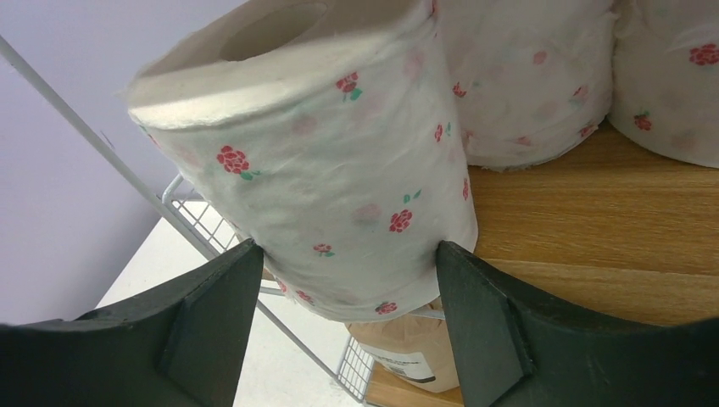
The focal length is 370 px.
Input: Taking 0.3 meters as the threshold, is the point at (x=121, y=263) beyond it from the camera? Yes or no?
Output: yes
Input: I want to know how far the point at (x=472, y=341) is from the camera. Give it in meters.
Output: 0.11
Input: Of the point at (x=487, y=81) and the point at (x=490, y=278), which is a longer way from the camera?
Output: point at (x=487, y=81)
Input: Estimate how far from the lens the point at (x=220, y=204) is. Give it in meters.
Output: 0.11
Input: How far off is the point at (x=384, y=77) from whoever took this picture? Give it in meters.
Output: 0.09
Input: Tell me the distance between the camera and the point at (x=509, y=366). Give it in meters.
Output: 0.08
